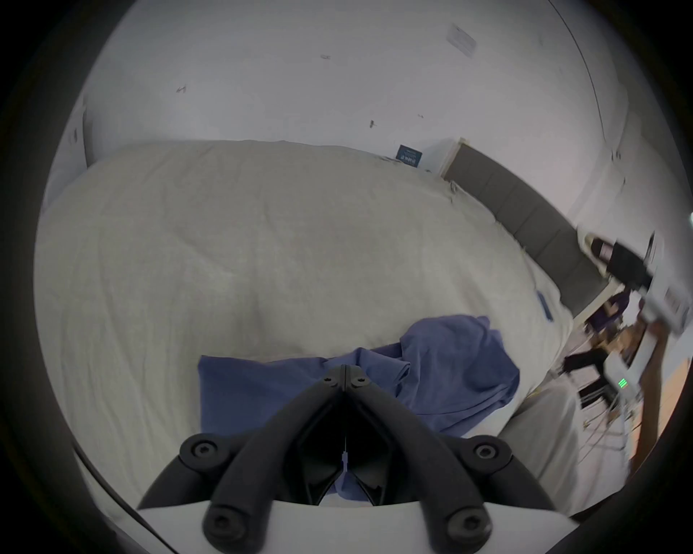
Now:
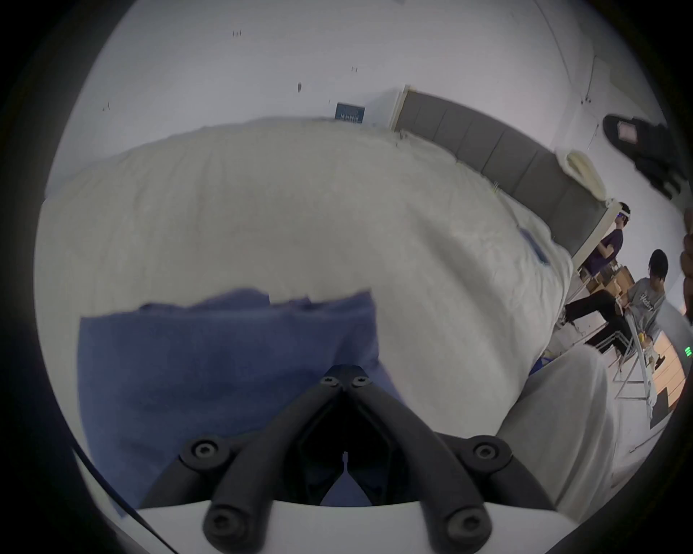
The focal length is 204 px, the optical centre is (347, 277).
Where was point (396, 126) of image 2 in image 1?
[445, 175]
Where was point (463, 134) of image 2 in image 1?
[505, 198]
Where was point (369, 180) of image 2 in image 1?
[441, 244]
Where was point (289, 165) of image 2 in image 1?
[389, 220]
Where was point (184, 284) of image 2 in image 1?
[356, 314]
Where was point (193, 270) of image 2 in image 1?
[359, 305]
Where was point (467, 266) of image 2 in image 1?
[498, 320]
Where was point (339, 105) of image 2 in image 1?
[401, 147]
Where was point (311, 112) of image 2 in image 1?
[377, 149]
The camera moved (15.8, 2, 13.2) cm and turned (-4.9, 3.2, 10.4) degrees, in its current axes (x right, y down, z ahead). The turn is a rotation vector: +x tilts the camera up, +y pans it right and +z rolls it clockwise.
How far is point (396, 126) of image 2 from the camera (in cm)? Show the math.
In image 1: (445, 175)
Lens distortion: too large to triangulate
Depth: about 96.6 cm
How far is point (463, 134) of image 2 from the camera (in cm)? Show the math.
In image 1: (505, 198)
Lens distortion: too large to triangulate
Depth: about 64.8 cm
